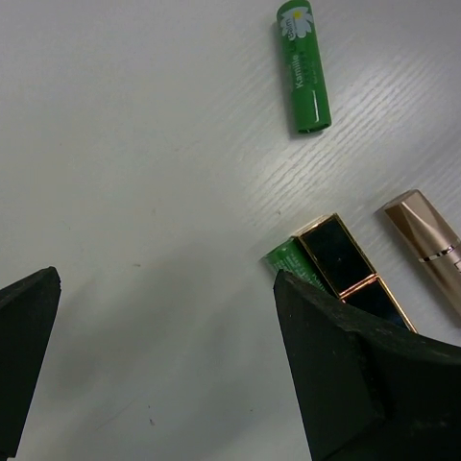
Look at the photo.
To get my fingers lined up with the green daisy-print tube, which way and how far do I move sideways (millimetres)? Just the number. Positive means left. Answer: -70
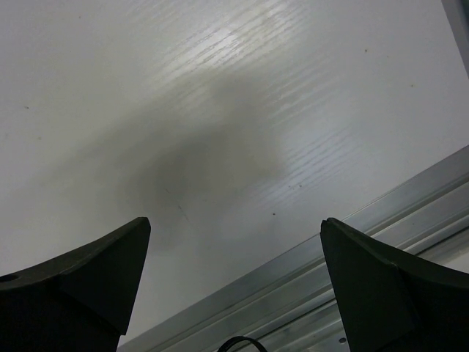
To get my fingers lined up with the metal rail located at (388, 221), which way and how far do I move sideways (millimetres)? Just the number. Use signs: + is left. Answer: -122
